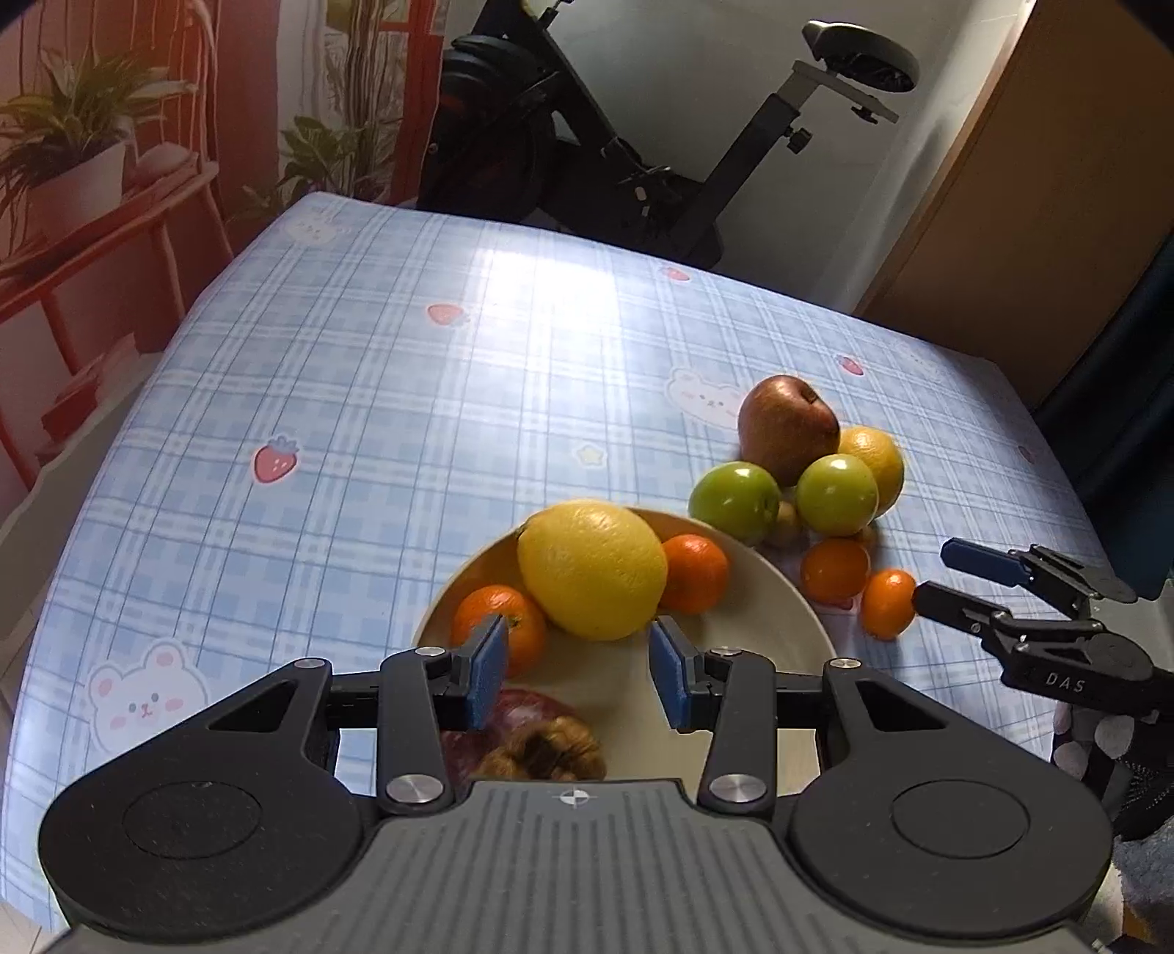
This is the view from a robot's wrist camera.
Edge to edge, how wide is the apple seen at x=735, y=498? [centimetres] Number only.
4.4
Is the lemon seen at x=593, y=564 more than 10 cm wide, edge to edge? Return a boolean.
False
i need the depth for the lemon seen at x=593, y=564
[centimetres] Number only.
20.8
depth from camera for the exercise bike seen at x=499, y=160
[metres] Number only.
1.009
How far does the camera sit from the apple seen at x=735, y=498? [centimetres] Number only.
26.2
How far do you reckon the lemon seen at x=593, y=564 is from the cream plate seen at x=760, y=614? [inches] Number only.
4.1
